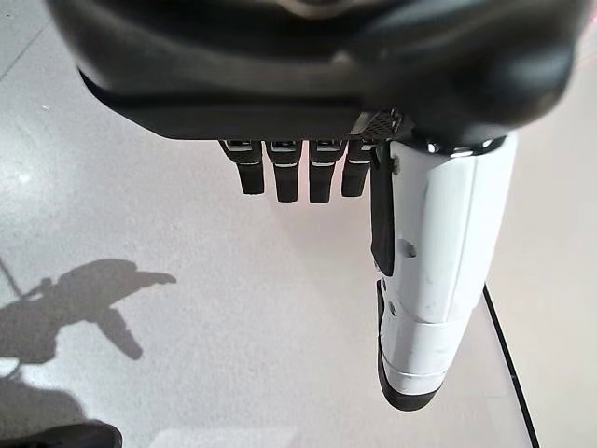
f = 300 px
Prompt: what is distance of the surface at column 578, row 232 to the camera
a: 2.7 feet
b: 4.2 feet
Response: b: 4.2 feet

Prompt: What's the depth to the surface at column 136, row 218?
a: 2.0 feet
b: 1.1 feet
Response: a: 2.0 feet

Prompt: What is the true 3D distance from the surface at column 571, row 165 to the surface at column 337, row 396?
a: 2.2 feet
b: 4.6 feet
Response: b: 4.6 feet

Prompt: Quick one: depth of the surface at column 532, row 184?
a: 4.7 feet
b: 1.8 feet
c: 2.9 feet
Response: a: 4.7 feet

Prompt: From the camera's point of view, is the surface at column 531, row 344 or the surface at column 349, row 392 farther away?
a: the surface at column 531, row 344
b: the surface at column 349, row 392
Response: a: the surface at column 531, row 344

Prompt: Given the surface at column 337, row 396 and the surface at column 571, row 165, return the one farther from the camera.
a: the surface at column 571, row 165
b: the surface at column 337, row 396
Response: a: the surface at column 571, row 165

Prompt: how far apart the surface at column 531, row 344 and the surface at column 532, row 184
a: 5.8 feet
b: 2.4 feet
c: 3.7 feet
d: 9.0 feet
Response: b: 2.4 feet

